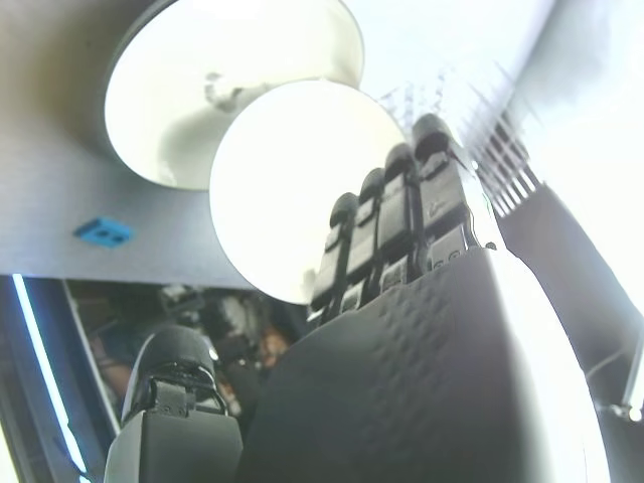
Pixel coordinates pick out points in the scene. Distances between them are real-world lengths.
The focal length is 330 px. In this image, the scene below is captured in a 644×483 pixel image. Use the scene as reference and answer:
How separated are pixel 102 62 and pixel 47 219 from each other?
0.513 ft

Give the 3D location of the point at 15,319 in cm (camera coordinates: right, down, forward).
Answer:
(-48.4, 9.2, 47.4)

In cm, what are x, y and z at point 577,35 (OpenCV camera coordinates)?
(25.9, -24.6, 36.0)

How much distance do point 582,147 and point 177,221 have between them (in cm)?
53.3

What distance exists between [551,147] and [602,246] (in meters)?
0.170

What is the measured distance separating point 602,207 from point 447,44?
0.343m

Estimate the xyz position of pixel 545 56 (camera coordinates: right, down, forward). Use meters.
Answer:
(0.257, -0.255, 0.416)

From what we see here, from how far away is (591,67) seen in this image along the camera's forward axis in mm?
372

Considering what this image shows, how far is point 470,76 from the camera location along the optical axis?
1.301 feet

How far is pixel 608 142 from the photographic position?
16.28 inches

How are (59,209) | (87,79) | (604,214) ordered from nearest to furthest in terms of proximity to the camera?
(87,79)
(59,209)
(604,214)

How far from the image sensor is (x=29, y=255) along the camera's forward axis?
0.943 ft

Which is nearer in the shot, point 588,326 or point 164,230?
point 164,230

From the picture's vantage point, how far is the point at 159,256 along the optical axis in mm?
415

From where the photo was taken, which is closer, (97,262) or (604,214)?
(97,262)

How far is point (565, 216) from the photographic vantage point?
1.777 ft

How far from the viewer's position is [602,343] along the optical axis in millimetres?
570

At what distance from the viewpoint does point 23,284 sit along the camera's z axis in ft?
1.681

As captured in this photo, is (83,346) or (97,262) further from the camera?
(83,346)

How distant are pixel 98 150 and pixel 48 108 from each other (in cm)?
4.6

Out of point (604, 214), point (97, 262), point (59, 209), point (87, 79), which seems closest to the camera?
point (87, 79)

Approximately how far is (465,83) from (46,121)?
0.405m

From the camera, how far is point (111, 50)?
17.6 centimetres
